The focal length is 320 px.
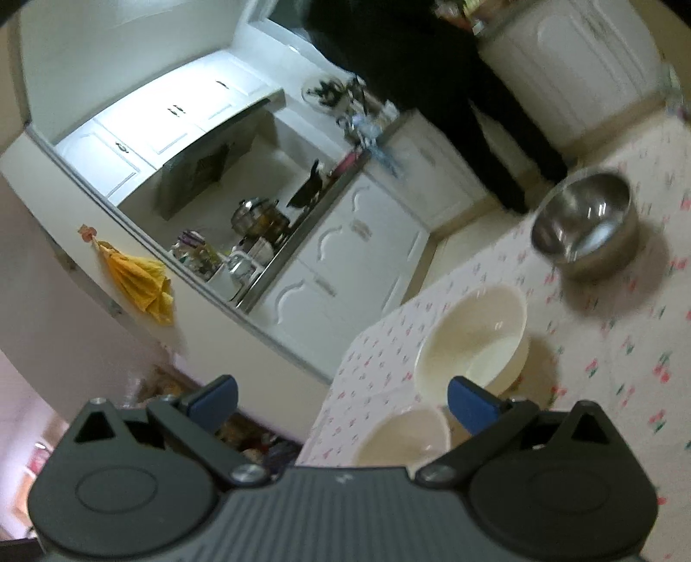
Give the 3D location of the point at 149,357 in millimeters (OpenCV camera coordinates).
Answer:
(-899, 252, 1282)

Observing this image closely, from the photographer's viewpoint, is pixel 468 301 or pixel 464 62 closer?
pixel 468 301

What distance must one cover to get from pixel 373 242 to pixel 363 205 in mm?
211

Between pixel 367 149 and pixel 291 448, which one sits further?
pixel 367 149

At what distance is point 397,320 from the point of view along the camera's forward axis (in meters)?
0.43

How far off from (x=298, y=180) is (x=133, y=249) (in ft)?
4.67

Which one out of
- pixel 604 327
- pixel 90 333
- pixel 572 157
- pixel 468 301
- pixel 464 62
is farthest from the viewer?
pixel 90 333

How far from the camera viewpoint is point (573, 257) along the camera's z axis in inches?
6.56

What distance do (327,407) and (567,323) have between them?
0.34 meters

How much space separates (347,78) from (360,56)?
956 millimetres

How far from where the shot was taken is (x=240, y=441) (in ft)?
4.04

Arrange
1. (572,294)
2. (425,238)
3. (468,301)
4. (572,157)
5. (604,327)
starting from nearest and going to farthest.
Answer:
1. (604,327)
2. (572,294)
3. (468,301)
4. (572,157)
5. (425,238)

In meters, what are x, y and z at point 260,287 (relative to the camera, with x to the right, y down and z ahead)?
(-0.324, -0.058, 1.211)

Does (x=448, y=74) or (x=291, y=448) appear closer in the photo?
(x=448, y=74)

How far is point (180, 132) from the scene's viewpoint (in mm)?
1339

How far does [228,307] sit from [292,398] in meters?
0.33

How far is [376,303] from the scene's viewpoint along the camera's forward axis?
1478 mm

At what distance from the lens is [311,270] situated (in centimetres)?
136.3

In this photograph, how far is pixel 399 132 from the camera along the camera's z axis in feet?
4.61

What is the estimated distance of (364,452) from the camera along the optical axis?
23.1cm

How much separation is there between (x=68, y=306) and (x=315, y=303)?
1223 mm

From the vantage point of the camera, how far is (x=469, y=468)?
5.6cm

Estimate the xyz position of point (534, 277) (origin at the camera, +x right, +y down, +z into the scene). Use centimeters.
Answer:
(16.3, -2.2, 24.4)
